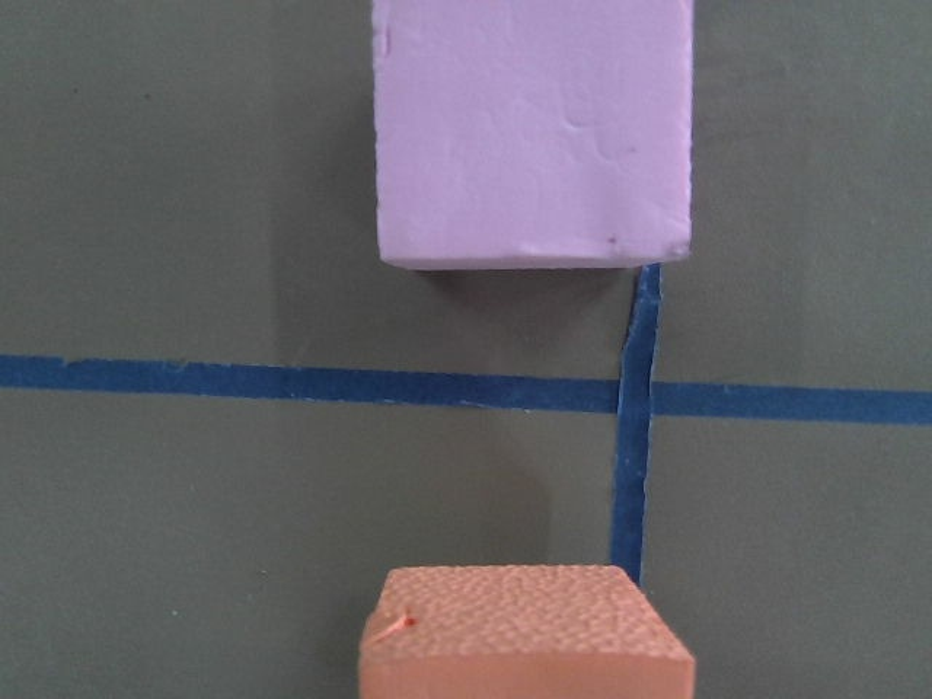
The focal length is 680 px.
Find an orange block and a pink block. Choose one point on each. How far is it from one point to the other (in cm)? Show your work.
Orange block: pixel (471, 632), depth ≈ 13.2 cm
Pink block: pixel (532, 117), depth ≈ 13.2 cm
Gap across the image ≈ 10.1 cm
Depth gap = 13.2 − 13.2 = 0.0 cm
Distance = √(gap across the image² + depth gap²) = √(10.1² + 0.0²) = 10.1 cm
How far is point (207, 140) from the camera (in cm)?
19.2
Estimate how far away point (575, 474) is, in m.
0.20
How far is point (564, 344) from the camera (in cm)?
19.4
